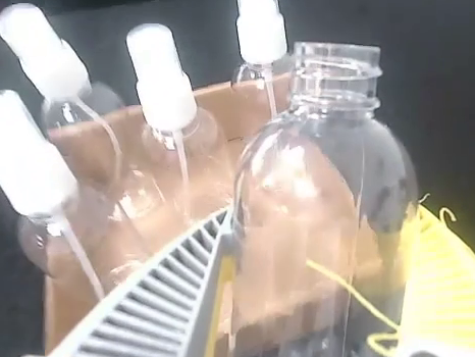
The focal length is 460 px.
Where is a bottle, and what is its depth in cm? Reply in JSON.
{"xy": [185, 141], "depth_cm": 21.2}
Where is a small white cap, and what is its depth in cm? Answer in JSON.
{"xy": [261, 26], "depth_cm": 20.5}
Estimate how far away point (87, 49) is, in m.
0.453
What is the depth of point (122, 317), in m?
0.087
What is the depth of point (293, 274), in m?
0.101
